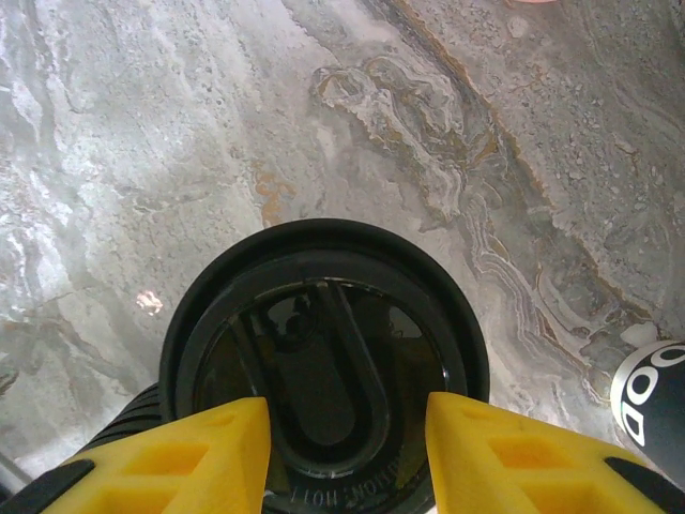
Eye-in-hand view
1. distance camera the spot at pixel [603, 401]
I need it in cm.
22.9 centimetres
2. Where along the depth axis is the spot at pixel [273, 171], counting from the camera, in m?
0.222 metres
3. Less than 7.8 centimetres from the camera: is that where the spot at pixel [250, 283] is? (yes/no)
no
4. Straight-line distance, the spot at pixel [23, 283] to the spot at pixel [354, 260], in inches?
8.5 inches
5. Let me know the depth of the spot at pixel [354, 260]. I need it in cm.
10.6 centimetres
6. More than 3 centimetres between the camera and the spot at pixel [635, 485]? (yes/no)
yes
